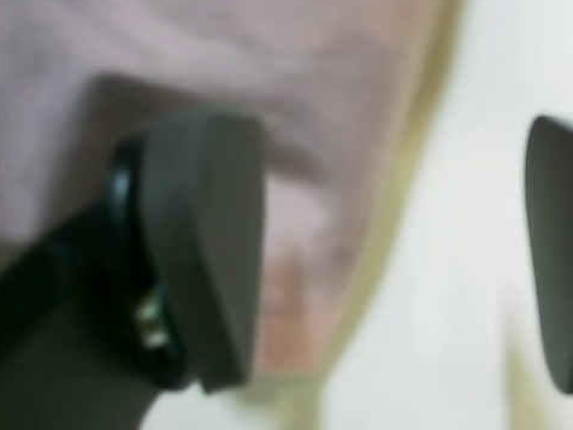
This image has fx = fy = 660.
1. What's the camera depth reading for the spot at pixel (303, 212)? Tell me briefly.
173 mm.
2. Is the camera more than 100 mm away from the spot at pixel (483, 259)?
yes
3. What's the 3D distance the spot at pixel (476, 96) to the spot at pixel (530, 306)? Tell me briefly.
52 mm
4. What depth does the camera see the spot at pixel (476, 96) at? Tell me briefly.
Approximately 155 mm.
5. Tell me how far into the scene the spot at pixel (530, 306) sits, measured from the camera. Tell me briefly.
That's 151 mm.
